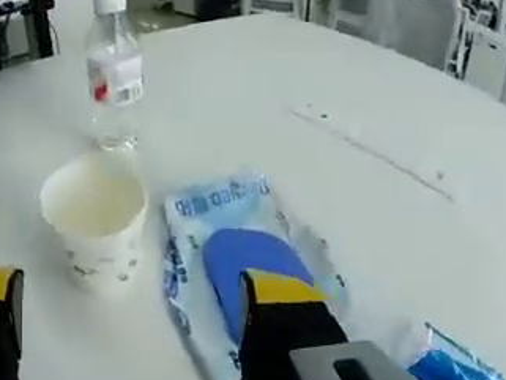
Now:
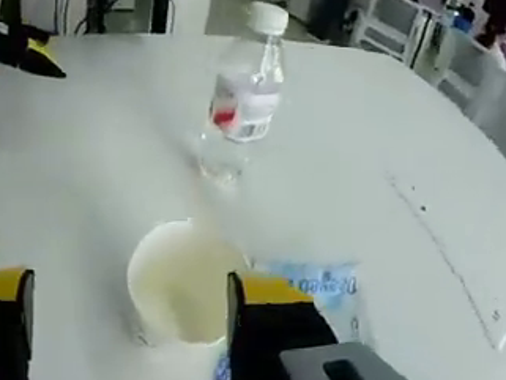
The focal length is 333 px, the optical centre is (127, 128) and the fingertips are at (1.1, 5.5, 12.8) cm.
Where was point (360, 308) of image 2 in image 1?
[280, 204]
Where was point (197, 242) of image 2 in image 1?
[100, 184]
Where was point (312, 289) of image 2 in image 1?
[225, 200]
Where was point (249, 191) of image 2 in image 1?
[149, 147]
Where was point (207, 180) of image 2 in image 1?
[110, 152]
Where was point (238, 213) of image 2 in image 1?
[142, 166]
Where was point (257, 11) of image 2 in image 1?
out of view
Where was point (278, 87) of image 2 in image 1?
[137, 51]
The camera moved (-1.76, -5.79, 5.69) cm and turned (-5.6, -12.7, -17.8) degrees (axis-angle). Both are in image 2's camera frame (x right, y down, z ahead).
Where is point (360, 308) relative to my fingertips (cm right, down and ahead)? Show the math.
Match in image 1: (280, 204)
Lens distortion: too large to triangulate
Depth ≈ 19.0 cm
Right of the camera ≈ 18.8 cm
Down from the camera ≈ 14.6 cm
Offset = (right, down, depth) - fingertips = (18.8, 14.6, 19.0) - (1.1, 5.5, 12.8) = (17.7, 9.1, 6.2) cm
Between the fingers? no
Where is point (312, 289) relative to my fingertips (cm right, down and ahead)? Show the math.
Match in image 1: (225, 200)
Lens distortion: too large to triangulate
Depth ≈ 20.8 cm
Right of the camera ≈ 14.5 cm
Down from the camera ≈ 12.6 cm
Offset = (right, down, depth) - fingertips = (14.5, 12.6, 20.8) - (1.1, 5.5, 12.8) = (13.4, 7.1, 8.0) cm
Between the fingers? no
